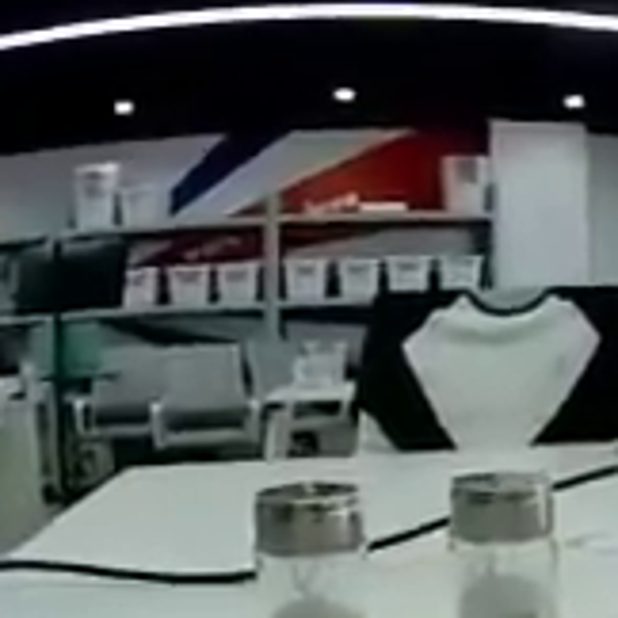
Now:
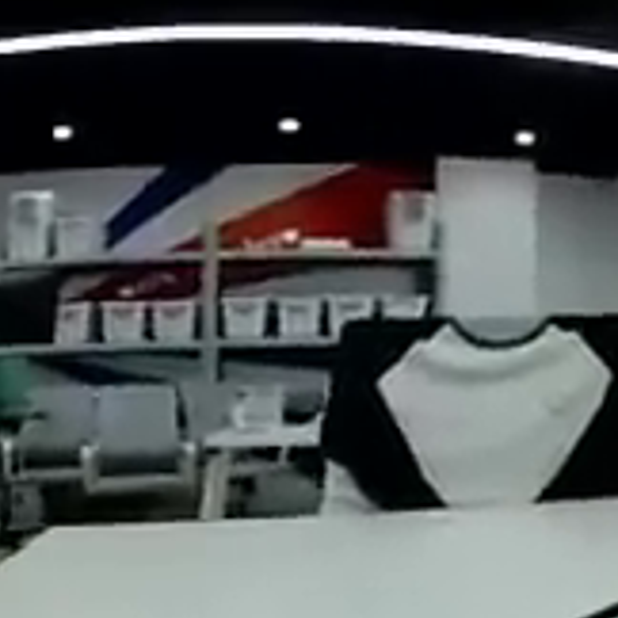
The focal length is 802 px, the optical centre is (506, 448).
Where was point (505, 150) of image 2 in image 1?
[555, 113]
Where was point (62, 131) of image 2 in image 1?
[123, 106]
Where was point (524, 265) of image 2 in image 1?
[577, 224]
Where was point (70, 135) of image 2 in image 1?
[131, 110]
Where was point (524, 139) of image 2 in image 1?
[573, 103]
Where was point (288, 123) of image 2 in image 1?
[343, 93]
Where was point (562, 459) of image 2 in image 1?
[554, 410]
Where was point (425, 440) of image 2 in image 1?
[442, 394]
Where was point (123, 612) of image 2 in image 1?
[189, 518]
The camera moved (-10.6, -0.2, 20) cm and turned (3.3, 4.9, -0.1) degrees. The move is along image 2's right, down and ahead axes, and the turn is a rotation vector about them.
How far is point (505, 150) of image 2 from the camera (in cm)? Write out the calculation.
Match in image 1: (555, 113)
Lens distortion: too large to triangulate
Depth by eye: about 536.2 cm
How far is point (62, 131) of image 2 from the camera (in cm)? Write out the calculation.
Match in image 1: (123, 106)
Lens distortion: too large to triangulate
Depth by eye: about 439.6 cm
